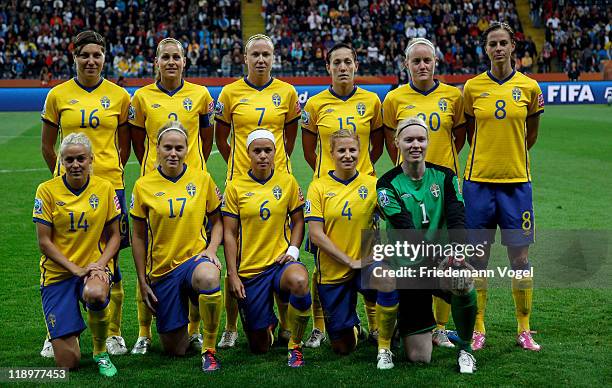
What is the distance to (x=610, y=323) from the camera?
578 cm

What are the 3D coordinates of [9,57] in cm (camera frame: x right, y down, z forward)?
(-1020, -470, 2766)

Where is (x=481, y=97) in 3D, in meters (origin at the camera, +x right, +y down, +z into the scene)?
(1.21, -0.66, 5.54)

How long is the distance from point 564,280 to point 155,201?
3807mm

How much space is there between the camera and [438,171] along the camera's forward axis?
517 centimetres

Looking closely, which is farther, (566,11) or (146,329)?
(566,11)

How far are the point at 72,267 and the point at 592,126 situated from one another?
17.1m

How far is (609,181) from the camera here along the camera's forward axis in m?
12.4

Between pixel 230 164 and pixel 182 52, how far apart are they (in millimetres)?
907

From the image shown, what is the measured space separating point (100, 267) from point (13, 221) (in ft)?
18.0

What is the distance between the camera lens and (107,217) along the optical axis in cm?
519

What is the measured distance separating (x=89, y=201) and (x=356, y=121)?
1.95m

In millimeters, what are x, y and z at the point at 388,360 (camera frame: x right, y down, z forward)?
(511, 1031, 4977)

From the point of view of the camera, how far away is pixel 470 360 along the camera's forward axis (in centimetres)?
488

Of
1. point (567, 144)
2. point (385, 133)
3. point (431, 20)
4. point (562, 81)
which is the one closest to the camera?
point (385, 133)

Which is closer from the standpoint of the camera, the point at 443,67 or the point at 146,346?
the point at 146,346

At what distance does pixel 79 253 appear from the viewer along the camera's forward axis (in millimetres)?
5102

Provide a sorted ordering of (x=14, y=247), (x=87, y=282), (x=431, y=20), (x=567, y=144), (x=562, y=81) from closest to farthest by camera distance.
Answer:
(x=87, y=282)
(x=14, y=247)
(x=567, y=144)
(x=562, y=81)
(x=431, y=20)

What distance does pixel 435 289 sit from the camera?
200 inches

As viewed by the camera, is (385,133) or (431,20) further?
(431,20)

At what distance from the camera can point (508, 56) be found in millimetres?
5492

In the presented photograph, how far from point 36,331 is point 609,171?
10364 mm

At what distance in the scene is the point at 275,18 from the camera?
103 ft
